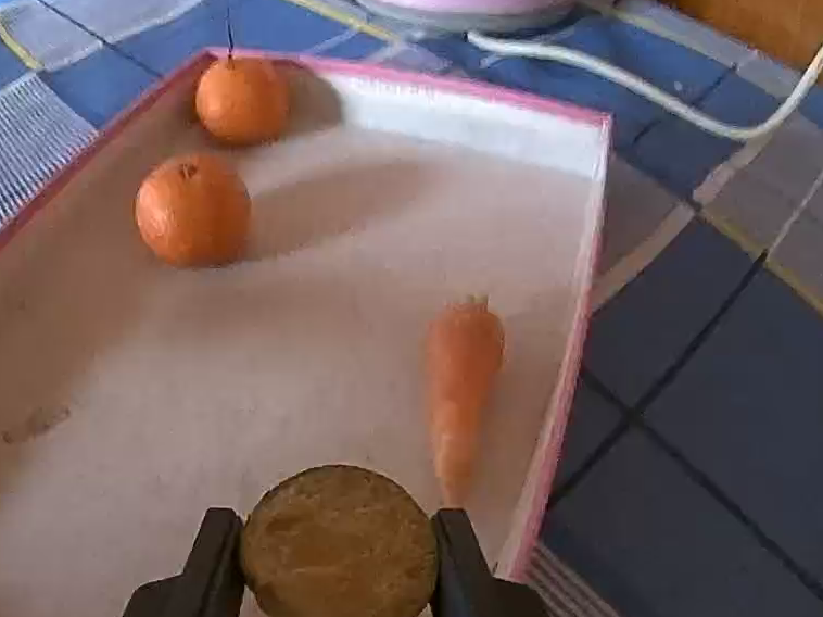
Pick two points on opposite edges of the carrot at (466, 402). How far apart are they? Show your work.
Actual size ≈ 1.8 cm
Opposite edges: (427, 402), (493, 402)
Size in pixels = 493 − 427 = 66 px
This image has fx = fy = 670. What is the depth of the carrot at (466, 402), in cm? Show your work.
Distance from the camera = focal length × actual size ÷ size in pixels = 670 × 1.8 ÷ 66 = 18.3 cm
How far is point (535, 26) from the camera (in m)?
0.346
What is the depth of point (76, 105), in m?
0.334
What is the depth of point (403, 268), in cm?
22.8
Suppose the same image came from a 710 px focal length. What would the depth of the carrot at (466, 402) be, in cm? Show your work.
Distance from the camera = focal length × actual size ÷ size in pixels = 710 × 1.8 ÷ 66 = 19.4 cm
